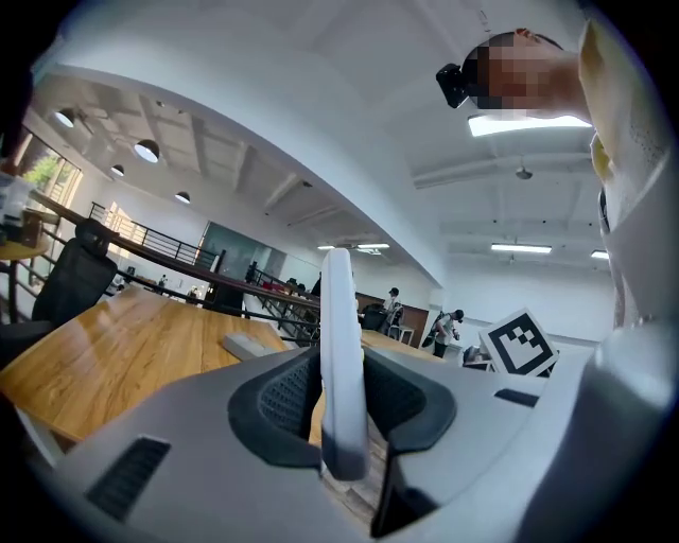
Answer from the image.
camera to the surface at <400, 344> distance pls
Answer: 2066 mm
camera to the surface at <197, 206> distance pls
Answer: 4738 mm
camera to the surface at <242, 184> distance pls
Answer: 4969 mm
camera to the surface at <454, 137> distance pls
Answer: 1701 mm
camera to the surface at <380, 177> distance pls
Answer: 2139 mm
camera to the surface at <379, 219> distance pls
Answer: 2148 mm
